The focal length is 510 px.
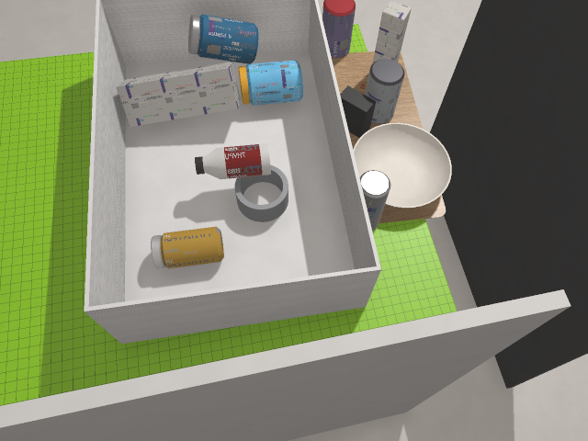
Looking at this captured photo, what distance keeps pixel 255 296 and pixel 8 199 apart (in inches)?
20.76

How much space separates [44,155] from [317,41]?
0.56 meters

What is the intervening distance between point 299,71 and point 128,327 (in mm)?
564

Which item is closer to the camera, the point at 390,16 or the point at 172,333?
the point at 172,333

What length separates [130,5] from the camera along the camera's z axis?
38.80 inches

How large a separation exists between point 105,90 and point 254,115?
0.921 feet

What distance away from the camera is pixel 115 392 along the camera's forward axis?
51.7 centimetres

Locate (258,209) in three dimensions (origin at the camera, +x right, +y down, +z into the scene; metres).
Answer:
(-0.061, -0.020, 0.899)

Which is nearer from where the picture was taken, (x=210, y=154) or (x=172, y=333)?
(x=172, y=333)

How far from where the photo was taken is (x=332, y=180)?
0.98 m

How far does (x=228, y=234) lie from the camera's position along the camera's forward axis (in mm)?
929

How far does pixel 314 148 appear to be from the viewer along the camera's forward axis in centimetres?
101.8

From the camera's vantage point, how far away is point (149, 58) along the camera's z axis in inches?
43.45

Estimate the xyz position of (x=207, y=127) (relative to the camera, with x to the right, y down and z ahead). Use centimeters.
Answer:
(-17.2, -18.5, 103.8)

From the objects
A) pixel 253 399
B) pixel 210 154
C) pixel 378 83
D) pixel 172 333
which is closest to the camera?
pixel 253 399

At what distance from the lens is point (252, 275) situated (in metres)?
0.89

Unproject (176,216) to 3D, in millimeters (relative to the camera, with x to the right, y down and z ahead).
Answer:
(-210, -7, 946)

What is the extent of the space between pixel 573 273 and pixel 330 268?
1.708 ft

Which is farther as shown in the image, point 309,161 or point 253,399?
point 309,161

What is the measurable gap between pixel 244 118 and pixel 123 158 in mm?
245

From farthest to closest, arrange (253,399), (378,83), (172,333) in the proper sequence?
(378,83) > (172,333) > (253,399)

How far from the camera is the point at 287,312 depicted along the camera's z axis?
0.83m

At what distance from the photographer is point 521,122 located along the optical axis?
1116 millimetres
